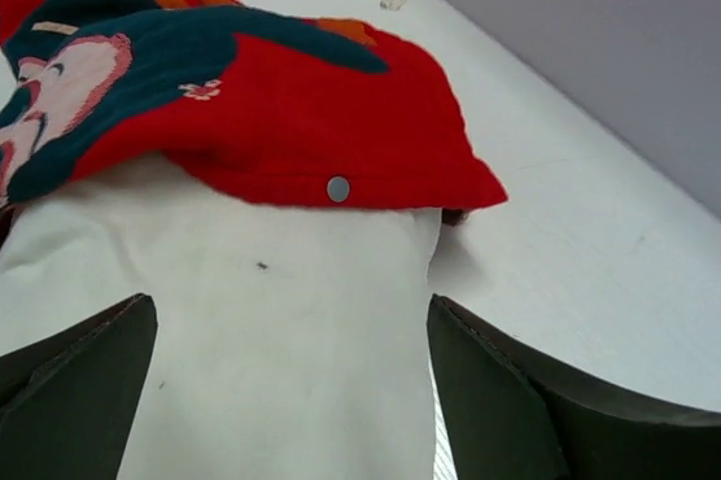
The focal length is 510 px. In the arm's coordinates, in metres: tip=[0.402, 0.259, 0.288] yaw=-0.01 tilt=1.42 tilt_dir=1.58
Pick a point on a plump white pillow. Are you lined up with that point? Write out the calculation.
Plump white pillow: at (282, 441)
Spot straight below the gripper: (317, 398)
Error right in the picture ~ -0.016 m
Error up in the picture ~ -0.020 m
Picture right, in the arm's axes = (cos(yaw), sin(yaw)) = (cos(-0.01), sin(-0.01)) = (1.000, -0.010)
Picture up, in the arm's axes = (-sin(yaw), cos(yaw)) = (0.010, 1.000)
Move = error right * picture right + error up * picture up = -0.016 * (1.000, -0.010) + (-0.020) * (0.010, 1.000) = (-0.016, -0.020) m
New position = tip + move = (0.402, 0.259) + (-0.016, -0.020) = (0.386, 0.239) m
Length of the move = sqrt((-0.016)**2 + (-0.020)**2) = 0.026 m
Lined up (within 0.02 m)? 0.026 >= 0.02, so no
